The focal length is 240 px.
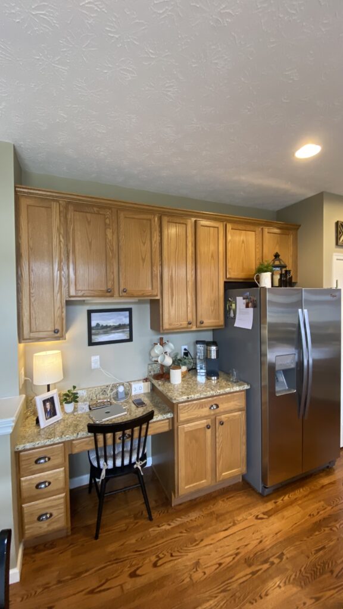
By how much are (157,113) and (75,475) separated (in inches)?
115

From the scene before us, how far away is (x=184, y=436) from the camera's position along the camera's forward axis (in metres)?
1.99

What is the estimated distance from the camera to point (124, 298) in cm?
206

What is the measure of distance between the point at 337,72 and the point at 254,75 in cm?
39

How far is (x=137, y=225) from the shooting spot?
210cm

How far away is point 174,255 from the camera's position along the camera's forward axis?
224cm

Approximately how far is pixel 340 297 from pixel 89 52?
252 cm

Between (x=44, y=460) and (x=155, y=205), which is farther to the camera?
(x=155, y=205)

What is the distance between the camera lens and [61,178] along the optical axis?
214 cm

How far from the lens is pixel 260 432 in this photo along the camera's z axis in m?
2.10

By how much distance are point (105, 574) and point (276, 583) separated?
41.0 inches

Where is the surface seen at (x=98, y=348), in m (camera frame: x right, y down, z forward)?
(-0.69, 0.42, 2.31)

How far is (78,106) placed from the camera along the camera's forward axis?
53.0 inches

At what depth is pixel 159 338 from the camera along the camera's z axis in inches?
99.5

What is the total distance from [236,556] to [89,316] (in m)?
2.07

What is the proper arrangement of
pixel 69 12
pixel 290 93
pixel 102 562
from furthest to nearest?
pixel 102 562
pixel 290 93
pixel 69 12

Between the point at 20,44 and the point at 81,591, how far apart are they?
280 centimetres

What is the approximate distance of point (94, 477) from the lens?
1.82 metres

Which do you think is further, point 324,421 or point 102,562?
point 324,421

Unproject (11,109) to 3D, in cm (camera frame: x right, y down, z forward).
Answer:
(-89, -108, 136)

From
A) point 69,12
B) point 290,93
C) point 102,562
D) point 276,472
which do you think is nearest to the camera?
point 69,12

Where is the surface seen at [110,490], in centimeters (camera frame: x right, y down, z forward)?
(-56, 170, 224)

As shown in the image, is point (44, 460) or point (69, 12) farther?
point (44, 460)
